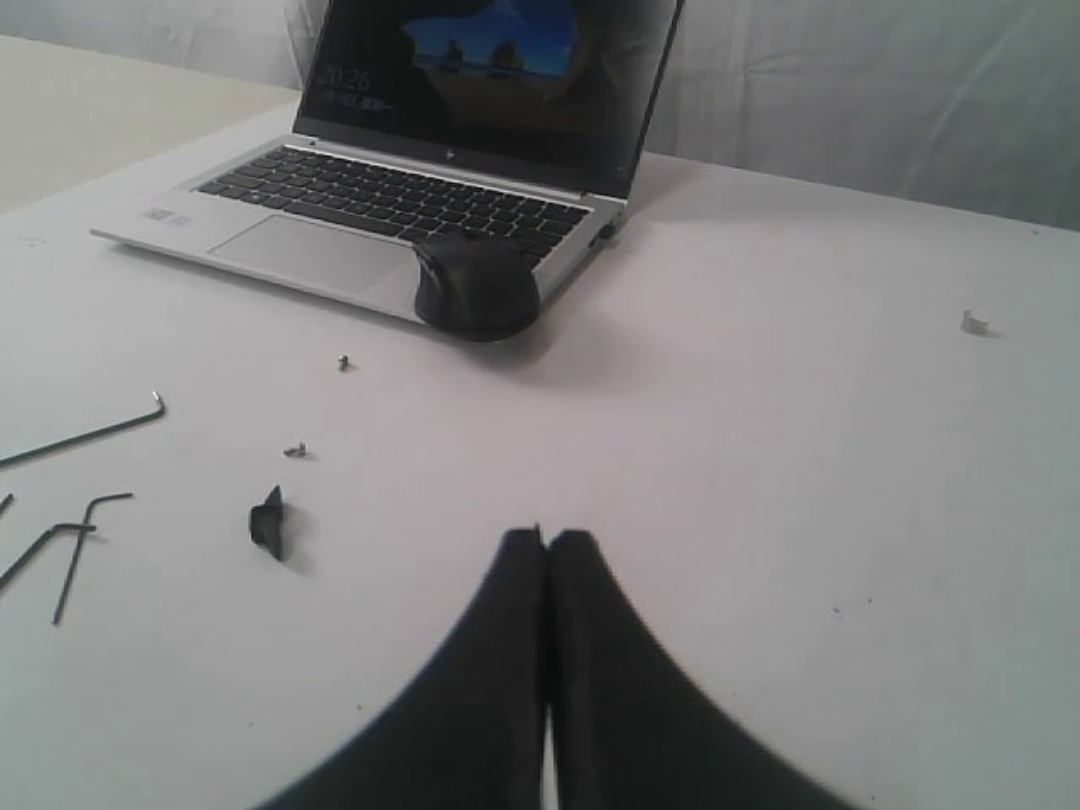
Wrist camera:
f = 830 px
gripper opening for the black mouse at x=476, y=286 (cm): 6.7
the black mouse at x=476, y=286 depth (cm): 44.0
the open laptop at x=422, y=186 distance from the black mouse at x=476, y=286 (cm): 20.7
